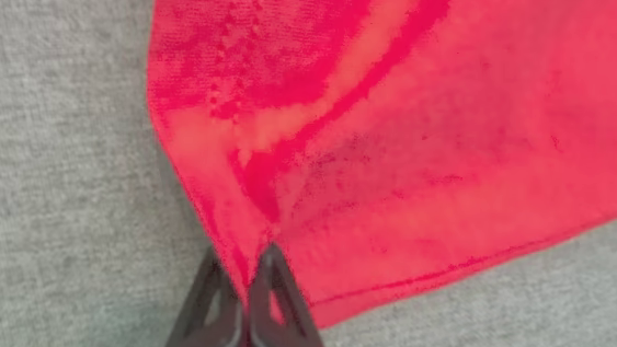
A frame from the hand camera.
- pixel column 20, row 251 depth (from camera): 9 cm
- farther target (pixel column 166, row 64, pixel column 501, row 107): pixel column 501, row 107
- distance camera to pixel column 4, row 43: 9 cm
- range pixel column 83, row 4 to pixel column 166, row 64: 2 cm
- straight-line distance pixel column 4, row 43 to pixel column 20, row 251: 4 cm
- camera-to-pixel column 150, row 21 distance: 10 cm
